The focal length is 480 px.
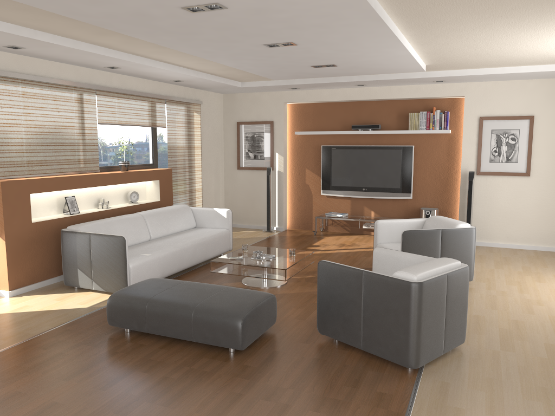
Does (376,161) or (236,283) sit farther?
(376,161)

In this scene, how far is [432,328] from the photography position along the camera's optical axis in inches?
132

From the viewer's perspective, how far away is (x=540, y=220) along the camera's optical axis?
716 centimetres

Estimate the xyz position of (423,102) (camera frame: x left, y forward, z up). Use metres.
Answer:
(-2.38, 7.84, 1.72)

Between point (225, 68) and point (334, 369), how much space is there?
14.7ft

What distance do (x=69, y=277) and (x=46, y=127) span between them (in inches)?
67.1

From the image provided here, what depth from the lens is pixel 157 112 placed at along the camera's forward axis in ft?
23.6

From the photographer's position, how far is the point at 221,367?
11.2 ft

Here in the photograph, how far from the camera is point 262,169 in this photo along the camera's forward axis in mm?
8820

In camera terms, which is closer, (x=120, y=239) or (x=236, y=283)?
(x=120, y=239)

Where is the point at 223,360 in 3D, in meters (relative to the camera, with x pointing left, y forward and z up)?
(0.40, 3.52, -1.12)

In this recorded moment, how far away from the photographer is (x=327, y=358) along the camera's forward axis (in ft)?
11.7

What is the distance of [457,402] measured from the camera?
116 inches

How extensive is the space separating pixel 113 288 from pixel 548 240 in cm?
613

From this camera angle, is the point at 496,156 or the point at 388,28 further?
the point at 496,156

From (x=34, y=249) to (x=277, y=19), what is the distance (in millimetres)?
3625

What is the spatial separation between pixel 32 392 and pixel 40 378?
197mm

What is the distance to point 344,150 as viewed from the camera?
836 centimetres

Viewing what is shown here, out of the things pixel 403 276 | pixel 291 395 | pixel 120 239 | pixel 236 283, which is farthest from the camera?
pixel 236 283

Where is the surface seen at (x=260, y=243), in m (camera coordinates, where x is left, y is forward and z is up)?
(0.27, 7.70, -0.57)

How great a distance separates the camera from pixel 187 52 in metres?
4.93

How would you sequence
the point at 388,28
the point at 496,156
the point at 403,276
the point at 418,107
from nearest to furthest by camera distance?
the point at 403,276 → the point at 388,28 → the point at 496,156 → the point at 418,107

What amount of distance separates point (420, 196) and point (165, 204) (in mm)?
4174
